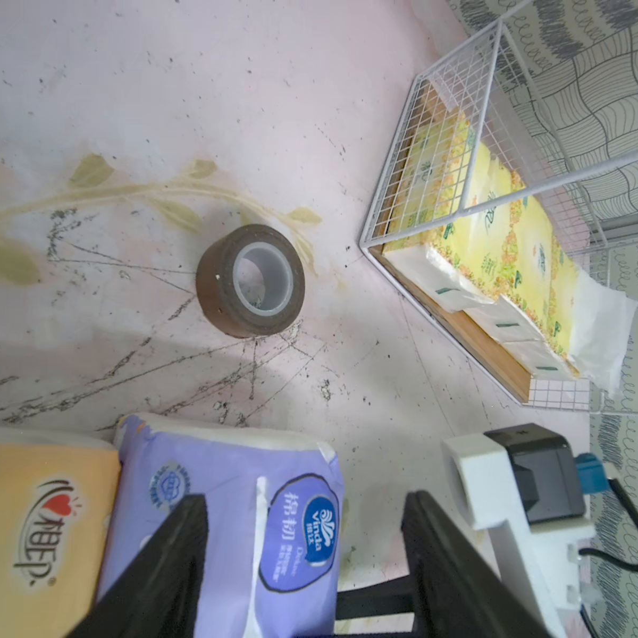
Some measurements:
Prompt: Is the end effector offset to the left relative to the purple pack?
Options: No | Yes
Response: No

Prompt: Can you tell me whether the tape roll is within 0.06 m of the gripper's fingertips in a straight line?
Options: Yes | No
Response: No

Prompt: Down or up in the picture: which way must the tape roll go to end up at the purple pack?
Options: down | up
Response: down

